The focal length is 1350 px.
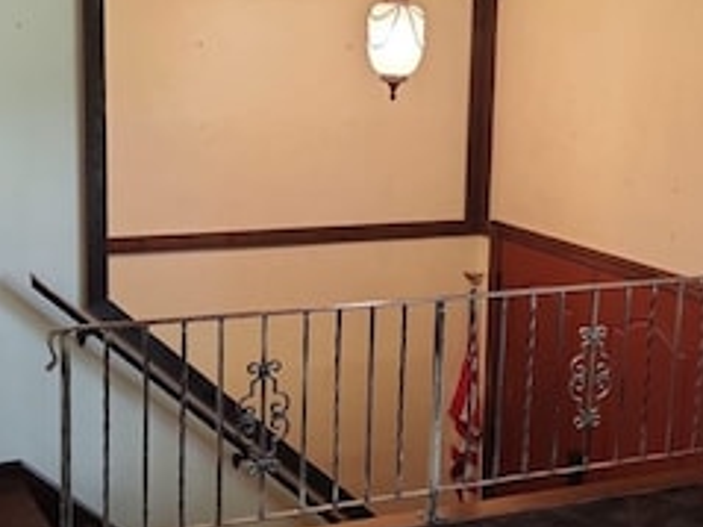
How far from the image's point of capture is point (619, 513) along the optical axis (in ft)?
14.8

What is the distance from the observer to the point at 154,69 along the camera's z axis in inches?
226

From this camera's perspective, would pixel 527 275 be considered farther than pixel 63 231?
Yes

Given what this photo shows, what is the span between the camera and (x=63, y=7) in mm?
4390

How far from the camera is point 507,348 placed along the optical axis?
649 cm

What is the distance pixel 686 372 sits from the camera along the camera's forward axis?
5.29 m

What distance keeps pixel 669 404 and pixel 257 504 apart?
1678mm

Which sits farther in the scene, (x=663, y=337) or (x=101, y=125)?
(x=663, y=337)

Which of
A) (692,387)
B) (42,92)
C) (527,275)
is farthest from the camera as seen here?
(527,275)

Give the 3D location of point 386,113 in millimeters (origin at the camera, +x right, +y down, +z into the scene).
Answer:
(165, -696, 6260)

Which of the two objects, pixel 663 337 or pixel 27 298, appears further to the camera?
pixel 663 337

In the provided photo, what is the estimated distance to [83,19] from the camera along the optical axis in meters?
4.41

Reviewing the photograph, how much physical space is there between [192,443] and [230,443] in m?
0.17

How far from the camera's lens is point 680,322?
17.2ft

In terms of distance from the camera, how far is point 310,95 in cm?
609

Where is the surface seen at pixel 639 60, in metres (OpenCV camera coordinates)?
(1.16, -0.82, 5.38)

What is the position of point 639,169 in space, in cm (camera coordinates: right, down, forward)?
(117, -38, 543)

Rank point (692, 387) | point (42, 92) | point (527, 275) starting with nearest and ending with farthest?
point (42, 92), point (692, 387), point (527, 275)

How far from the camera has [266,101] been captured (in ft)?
19.7

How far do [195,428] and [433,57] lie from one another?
221 cm

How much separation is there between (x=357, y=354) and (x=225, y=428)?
5.73 ft

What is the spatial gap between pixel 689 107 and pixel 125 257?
2449 millimetres

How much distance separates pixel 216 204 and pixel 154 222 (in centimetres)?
29
